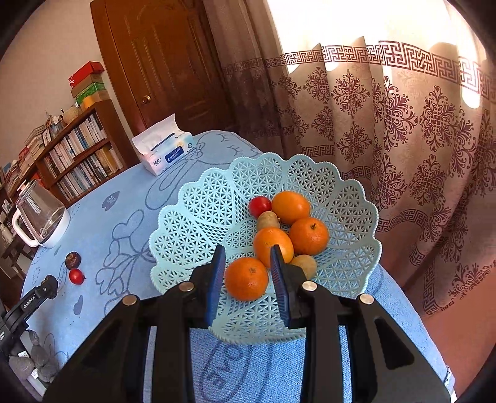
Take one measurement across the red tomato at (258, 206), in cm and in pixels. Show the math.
True size: about 2.8 cm
Endpoints: (249, 211), (269, 200)
Apparent size = sqrt((269 - 249)^2 + (211 - 200)^2) = 23 px
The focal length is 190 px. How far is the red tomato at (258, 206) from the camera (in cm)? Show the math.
Depth = focal length * true size / apparent size = 190 * 2.8 / 23 = 23.1 cm
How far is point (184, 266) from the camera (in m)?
0.17
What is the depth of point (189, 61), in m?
1.01
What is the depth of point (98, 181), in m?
1.14
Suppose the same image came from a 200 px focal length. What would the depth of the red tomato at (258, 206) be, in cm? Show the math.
Depth = focal length * true size / apparent size = 200 * 2.8 / 23 = 24.3 cm
